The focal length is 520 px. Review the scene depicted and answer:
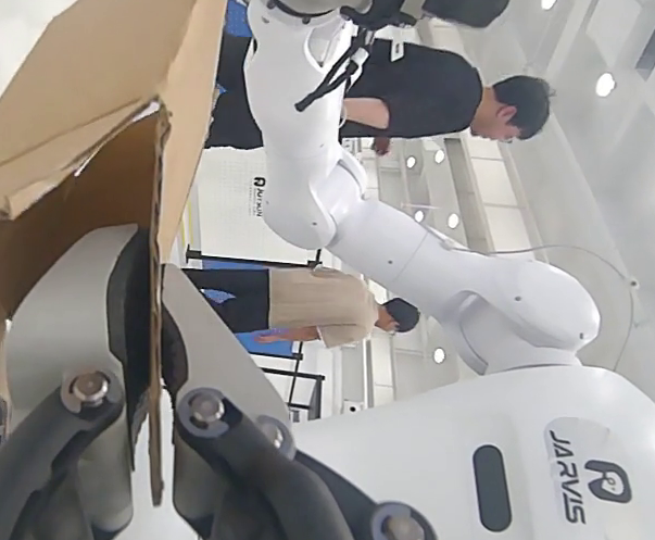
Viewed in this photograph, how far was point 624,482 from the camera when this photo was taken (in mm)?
458

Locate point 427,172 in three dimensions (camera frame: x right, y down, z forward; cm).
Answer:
(107.9, -110.0, 647.1)

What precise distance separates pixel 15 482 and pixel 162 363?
0.042m

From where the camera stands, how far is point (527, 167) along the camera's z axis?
580.1 centimetres

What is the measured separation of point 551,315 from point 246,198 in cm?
369.4

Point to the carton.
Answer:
(96, 122)

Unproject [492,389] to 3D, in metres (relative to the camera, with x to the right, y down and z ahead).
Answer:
(0.147, 0.110, 0.544)

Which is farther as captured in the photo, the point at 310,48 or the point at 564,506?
the point at 564,506

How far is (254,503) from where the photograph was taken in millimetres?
74

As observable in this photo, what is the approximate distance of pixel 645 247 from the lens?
486.0 cm

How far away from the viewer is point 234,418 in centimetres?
8.6

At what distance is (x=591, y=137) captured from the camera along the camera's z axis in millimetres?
5333

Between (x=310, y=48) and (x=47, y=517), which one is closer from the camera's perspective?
(x=47, y=517)

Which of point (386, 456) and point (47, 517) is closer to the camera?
point (47, 517)

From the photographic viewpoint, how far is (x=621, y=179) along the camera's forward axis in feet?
16.613

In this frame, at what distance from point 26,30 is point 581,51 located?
5.871 m

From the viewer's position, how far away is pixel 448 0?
26.4 cm

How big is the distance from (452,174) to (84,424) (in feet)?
21.210
